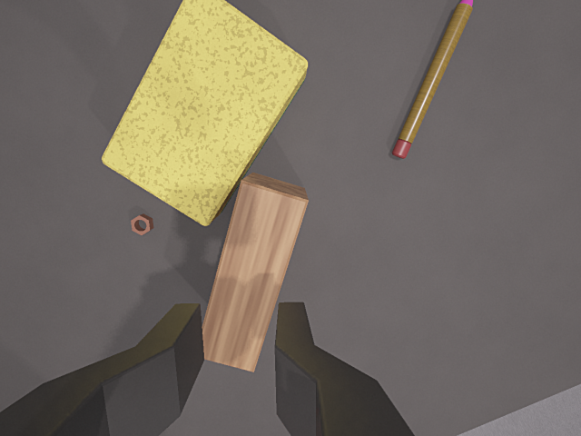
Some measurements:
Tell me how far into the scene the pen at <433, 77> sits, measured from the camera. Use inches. 7.9 inches
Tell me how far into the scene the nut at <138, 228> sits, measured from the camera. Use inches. 9.0 inches
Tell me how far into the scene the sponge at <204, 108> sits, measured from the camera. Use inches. 7.0 inches
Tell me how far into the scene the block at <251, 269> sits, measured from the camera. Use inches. 7.1 inches
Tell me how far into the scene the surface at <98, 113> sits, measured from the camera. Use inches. 8.5 inches
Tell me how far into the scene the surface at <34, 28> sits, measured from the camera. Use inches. 8.0 inches
